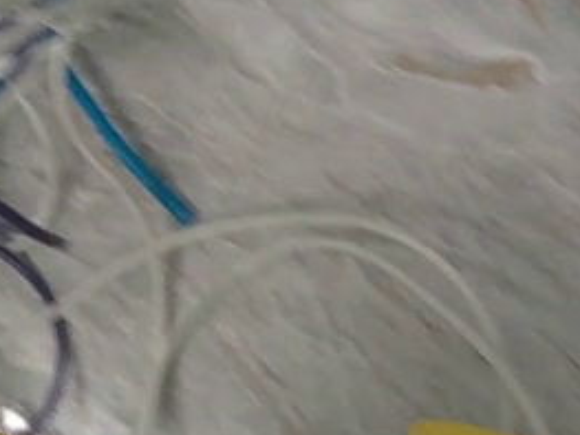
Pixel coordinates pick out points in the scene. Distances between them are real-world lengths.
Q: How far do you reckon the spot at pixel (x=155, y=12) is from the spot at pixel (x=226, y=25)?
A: 1.6 centimetres
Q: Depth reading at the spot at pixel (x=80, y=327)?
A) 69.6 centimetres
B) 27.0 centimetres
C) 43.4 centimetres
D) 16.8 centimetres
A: D)
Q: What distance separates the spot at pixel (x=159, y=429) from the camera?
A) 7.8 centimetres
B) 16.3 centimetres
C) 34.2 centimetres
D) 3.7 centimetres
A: B)
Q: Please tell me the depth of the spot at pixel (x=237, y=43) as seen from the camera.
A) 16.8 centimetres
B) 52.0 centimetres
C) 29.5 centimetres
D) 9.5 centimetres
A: A)
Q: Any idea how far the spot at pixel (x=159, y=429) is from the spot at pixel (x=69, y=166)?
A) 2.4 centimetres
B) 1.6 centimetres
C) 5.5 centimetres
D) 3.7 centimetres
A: C)
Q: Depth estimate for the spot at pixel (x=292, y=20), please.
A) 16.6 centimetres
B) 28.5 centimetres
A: A)
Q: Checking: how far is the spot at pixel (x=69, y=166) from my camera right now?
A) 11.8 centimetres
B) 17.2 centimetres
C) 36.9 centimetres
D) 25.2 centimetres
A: B)
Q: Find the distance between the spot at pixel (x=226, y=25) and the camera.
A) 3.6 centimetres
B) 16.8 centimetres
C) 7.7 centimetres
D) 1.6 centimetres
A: B)
